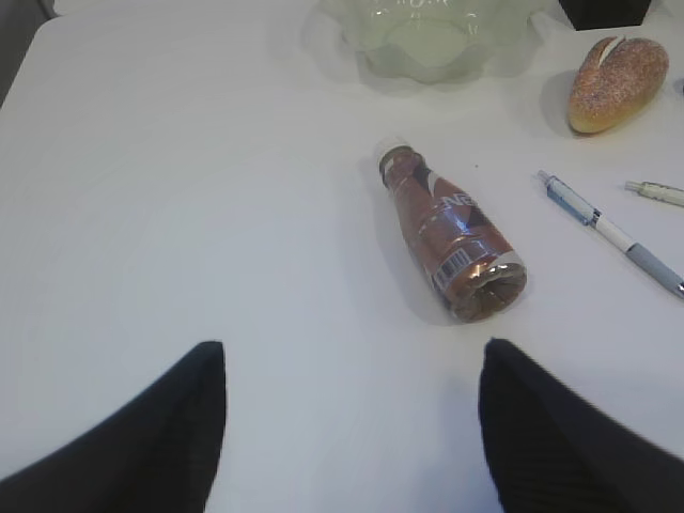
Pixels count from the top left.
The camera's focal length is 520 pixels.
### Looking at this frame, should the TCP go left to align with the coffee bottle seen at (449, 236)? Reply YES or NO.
NO

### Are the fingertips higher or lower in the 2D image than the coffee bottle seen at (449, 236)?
lower

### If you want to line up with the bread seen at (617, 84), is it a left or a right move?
right

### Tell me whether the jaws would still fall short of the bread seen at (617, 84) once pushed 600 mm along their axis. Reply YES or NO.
NO

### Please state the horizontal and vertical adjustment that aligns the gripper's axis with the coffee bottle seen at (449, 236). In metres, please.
right: 0.065; down: 0.048

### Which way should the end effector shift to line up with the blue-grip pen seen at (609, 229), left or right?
right

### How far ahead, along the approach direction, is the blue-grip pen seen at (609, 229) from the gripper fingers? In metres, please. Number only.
0.271

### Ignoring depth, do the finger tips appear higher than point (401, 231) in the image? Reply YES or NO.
NO

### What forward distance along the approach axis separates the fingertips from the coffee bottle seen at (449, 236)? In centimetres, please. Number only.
21.6

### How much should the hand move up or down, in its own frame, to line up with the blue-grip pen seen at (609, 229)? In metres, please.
down: 0.063

